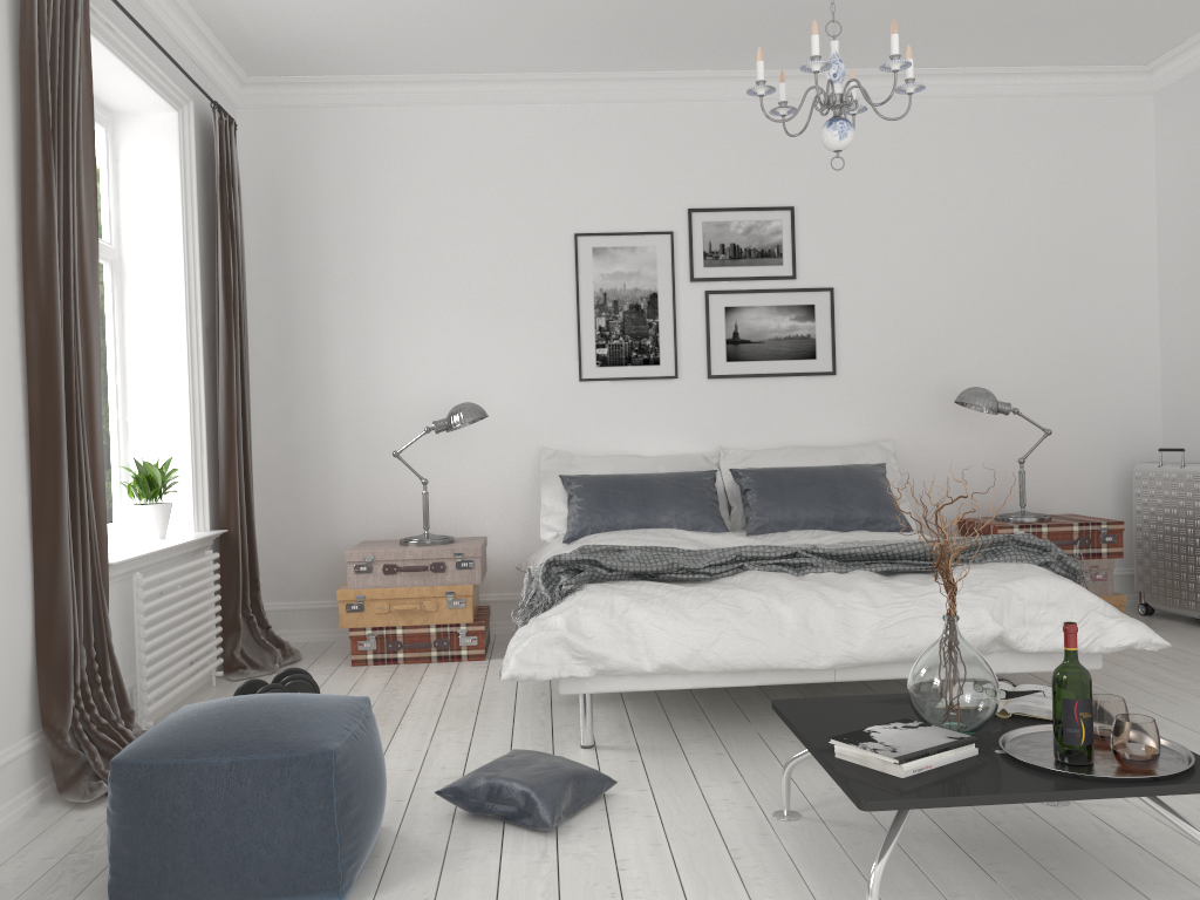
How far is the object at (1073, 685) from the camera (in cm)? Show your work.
Endpoints: (1069, 621), (1074, 765)
Actual size: about 31.6 cm
Size in pixels = sqrt((1074 - 1069)^2 + (765 - 621)^2) = 144 px
Focal length: about 1040 px
Depth = focal length * actual size / size in pixels = 1040 * 31.6 / 144 = 228.2 cm
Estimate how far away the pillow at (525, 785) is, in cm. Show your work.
Endpoints: (436, 792), (615, 781)
Actual size: about 51.7 cm
Size in pixels = sqrt((615 - 436)^2 + (792 - 781)^2) = 179 px
Depth = focal length * actual size / size in pixels = 1040 * 51.7 / 179 = 300.4 cm
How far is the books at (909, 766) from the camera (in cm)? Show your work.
Endpoints: (835, 756), (976, 755)
Actual size: about 31.9 cm
Size in pixels = sqrt((976 - 835)^2 + (756 - 755)^2) = 141 px
Depth = focal length * actual size / size in pixels = 1040 * 31.9 / 141 = 235.3 cm
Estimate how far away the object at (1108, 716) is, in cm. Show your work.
Endpoints: (1107, 693), (1108, 748)
Actual size: about 12.6 cm
Size in pixels = sqrt((1108 - 1107)^2 + (748 - 693)^2) = 55 px
Depth = focal length * actual size / size in pixels = 1040 * 12.6 / 55 = 238.3 cm
